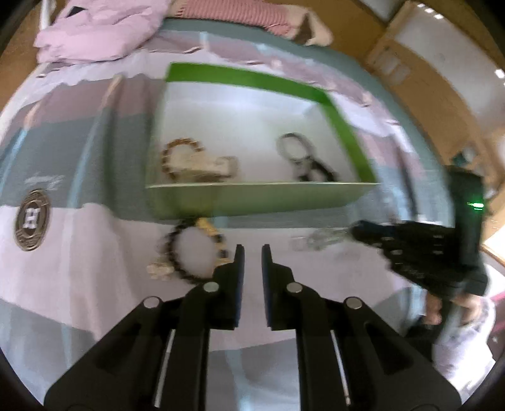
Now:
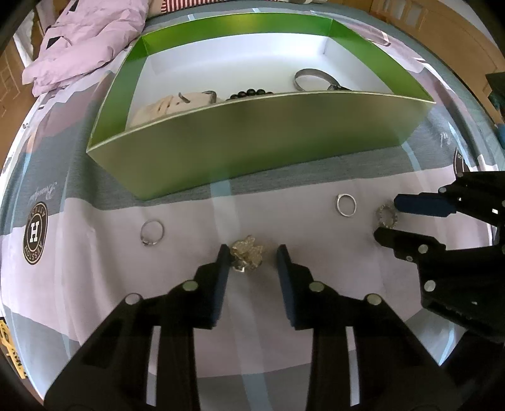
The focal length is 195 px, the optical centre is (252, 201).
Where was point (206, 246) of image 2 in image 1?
[209, 260]
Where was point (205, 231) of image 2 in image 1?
[209, 250]
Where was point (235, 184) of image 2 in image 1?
[233, 220]
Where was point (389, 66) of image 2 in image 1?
[357, 144]
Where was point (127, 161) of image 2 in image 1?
[172, 197]
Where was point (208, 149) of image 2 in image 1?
[227, 200]
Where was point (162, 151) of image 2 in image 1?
[199, 196]
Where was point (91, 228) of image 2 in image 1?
[114, 235]
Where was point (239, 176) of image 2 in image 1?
[234, 215]
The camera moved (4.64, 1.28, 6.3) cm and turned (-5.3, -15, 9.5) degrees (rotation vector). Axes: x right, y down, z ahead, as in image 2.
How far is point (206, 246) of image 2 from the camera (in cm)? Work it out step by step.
Same point in image 1: (209, 260)
Lens distortion: small
Corrected for the turn = (209, 260) rotated by (5.3, 15, -9.5) degrees = (269, 242)
Disparity in x = 269 − 206 = 63 px
Pixels from centre = 269 − 252 = 17 px
Depth = (focal length × move right − pixels from centre × move ahead) ÷ disparity = (195 × 4.64 − 17 × 6.3) ÷ 63 = (904.8 − 107.1) ÷ 63 = 797.7 ÷ 63 = 12.7 cm
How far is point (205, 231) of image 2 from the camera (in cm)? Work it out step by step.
Same point in image 1: (209, 250)
Lens distortion: small
Corrected for the turn = (209, 250) rotated by (5.3, 15, -9.5) degrees = (268, 233)
Disparity in x = 268 − 205 = 63 px
Pixels from centre = 268 − 252 = 16 px
Depth = (focal length × move right − pixels from centre × move ahead) ÷ disparity = (195 × 4.64 − 16 × 6.3) ÷ 63 = (904.8 − 100.8) ÷ 63 = 804 ÷ 63 = 12.8 cm
